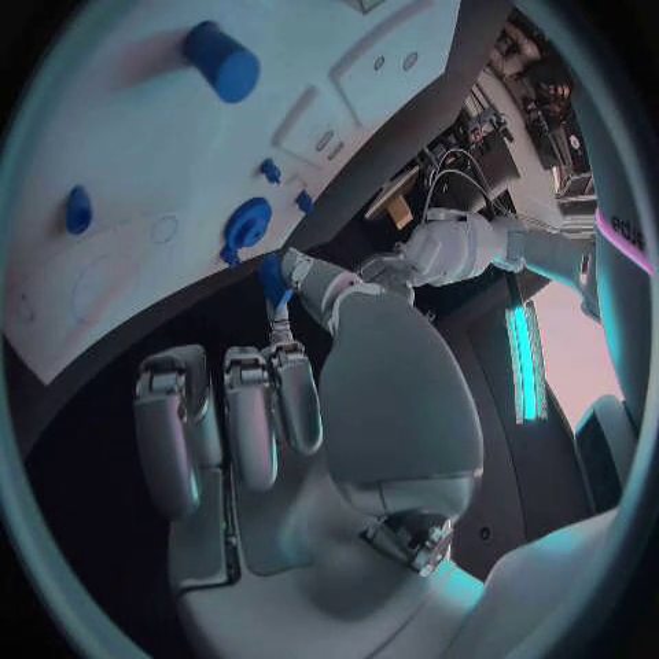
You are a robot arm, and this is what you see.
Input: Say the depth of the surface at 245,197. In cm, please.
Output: Approximately 15.9 cm
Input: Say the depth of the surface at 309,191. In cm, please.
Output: Approximately 25.0 cm
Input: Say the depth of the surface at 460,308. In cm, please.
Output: Approximately 249.6 cm
